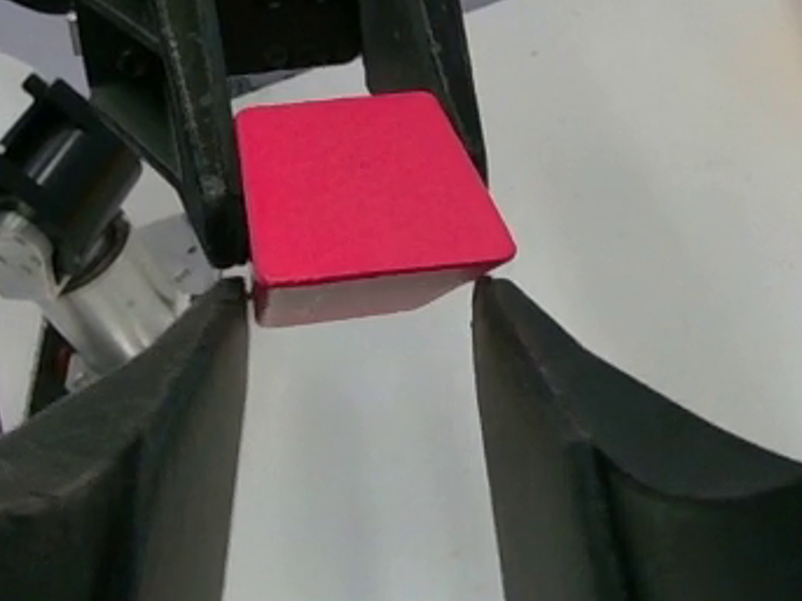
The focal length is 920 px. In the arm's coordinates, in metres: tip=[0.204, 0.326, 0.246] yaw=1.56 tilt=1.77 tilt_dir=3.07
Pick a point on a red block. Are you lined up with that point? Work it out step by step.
Red block: at (372, 218)
Going straight down, the gripper lands at: (370, 274)
Gap right in the picture ≈ 0.006 m
Gap up in the picture ≈ -0.007 m (as if seen from straight overhead; perspective puts the point's pixel above the landing spot)
Picture right, in the arm's axes = (cos(yaw), sin(yaw)) = (cos(1.56), sin(1.56)) = (0.011, 1.000)
Picture up, in the arm's axes = (-sin(yaw), cos(yaw)) = (-1.000, 0.011)
Move = gap right × picture right + gap up × picture up = 0.006 × (0.011, 1.000) + (-0.007) × (-1.000, 0.011) = (0.007, 0.006) m
Target = tip + move = (0.204, 0.326) + (0.007, 0.006) = (0.211, 0.332) m
Length of the move = √(0.007² + 0.006²) = 0.009 m
Lined up (within 0.02 m)? 0.009 < 0.02, so yes
